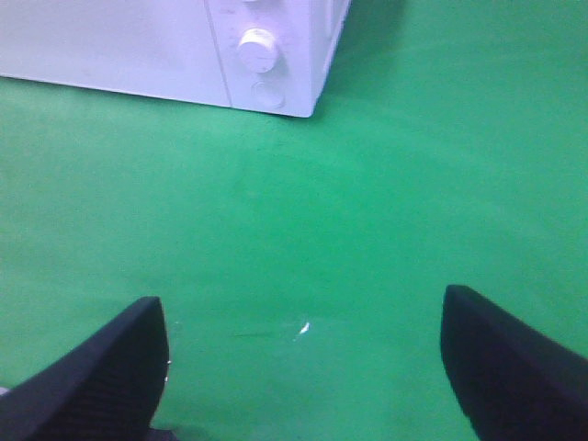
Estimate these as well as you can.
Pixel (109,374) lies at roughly 94 mm from the camera.
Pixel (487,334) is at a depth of 102 mm.
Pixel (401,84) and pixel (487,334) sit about 473 mm from each other.
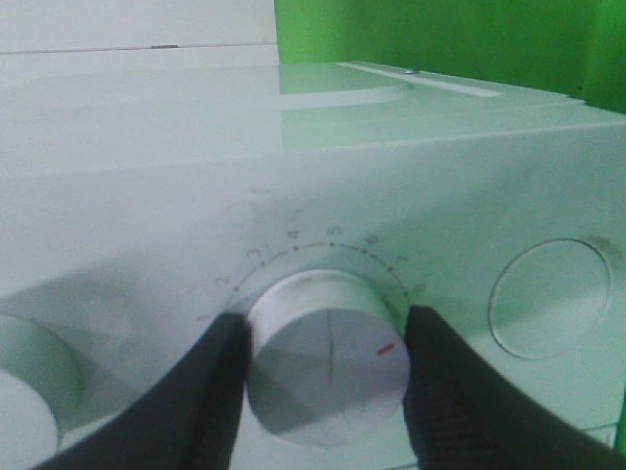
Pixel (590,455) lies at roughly 66 mm from the camera.
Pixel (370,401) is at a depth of 116 mm.
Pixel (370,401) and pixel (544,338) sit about 56 mm from each other.
